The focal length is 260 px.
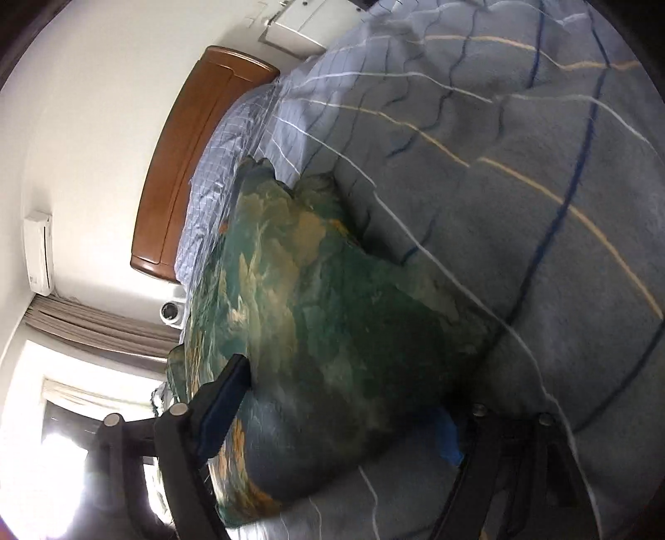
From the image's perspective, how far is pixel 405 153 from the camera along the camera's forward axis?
106mm

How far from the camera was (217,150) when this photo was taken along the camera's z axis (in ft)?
3.853

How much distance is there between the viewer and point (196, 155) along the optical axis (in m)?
1.387

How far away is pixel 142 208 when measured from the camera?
58.27 inches

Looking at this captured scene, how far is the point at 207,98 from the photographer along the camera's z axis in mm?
1180

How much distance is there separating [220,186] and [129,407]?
2637 mm

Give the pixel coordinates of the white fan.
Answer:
(170, 312)

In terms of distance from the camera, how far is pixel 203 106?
1.208m

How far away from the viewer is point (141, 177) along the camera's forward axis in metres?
1.406

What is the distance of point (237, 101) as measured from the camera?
1162 millimetres

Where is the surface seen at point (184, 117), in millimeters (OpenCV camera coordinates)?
(-950, -1125, 1211)

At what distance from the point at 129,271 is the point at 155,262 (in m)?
0.408

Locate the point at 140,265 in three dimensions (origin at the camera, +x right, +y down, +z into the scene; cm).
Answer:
(-158.0, -18.7, 171.8)

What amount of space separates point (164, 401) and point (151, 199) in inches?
69.27

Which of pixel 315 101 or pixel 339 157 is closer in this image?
pixel 339 157

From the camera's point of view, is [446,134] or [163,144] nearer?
[446,134]

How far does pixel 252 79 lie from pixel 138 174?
1.081 meters

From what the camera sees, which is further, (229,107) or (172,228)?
(172,228)
